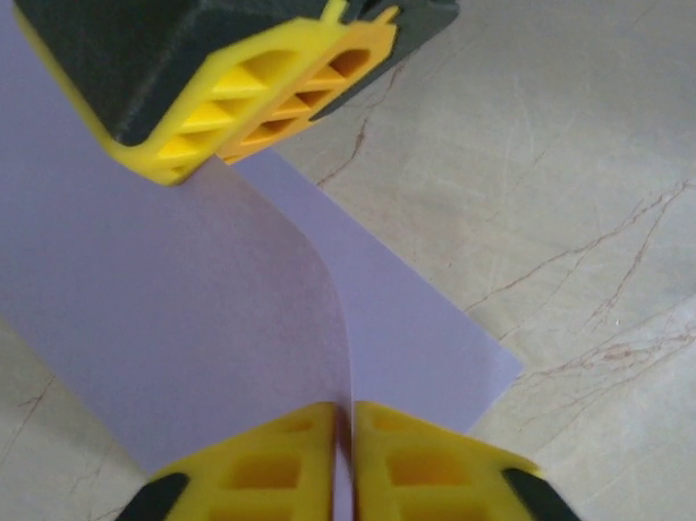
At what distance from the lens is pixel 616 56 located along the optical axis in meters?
0.126

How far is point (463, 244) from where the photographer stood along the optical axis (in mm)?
125

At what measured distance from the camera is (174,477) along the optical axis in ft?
0.204

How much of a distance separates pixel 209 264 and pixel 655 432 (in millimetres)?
129

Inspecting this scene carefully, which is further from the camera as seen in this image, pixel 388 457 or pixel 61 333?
pixel 61 333

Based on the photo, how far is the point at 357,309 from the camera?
126 mm

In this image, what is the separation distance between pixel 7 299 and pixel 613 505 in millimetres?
185

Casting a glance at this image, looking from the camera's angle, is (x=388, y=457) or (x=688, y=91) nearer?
(x=388, y=457)

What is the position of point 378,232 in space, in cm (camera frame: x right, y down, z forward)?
(0.9, -0.8, 12.8)

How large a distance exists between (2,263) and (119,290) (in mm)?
42

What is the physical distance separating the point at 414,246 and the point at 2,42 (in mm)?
151

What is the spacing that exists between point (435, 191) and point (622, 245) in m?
0.052

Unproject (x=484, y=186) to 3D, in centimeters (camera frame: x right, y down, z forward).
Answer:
(3.9, -2.1, 12.6)

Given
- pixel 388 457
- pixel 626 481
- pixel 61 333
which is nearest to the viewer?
pixel 388 457

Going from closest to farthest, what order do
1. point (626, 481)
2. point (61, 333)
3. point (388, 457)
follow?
point (388, 457), point (626, 481), point (61, 333)

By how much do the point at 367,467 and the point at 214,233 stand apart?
0.294 feet

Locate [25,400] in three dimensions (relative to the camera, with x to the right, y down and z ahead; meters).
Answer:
(-0.100, 0.043, 0.135)

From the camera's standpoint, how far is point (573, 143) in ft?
0.410

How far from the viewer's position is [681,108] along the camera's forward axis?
4.83 inches

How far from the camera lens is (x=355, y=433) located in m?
0.075

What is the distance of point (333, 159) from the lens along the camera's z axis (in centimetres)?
13.2

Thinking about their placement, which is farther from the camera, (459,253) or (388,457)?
(459,253)

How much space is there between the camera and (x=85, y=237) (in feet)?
0.452
